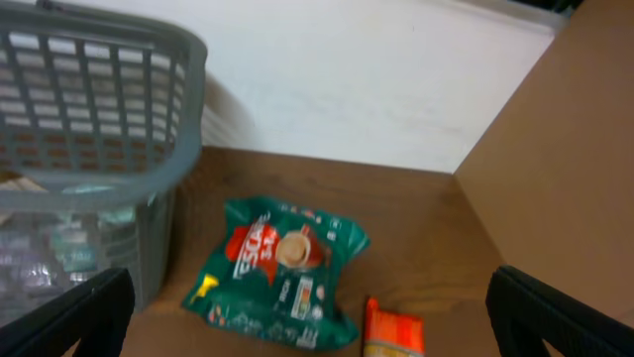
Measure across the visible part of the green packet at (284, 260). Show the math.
Physical size: about 18.4 cm
Edge pixels: (265, 338), (298, 207)
Size in pixels = sqrt((298 - 265)^2 + (338 - 207)^2) = 135 px
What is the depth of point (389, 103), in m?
0.650
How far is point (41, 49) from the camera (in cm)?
36.3
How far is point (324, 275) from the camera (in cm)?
41.5
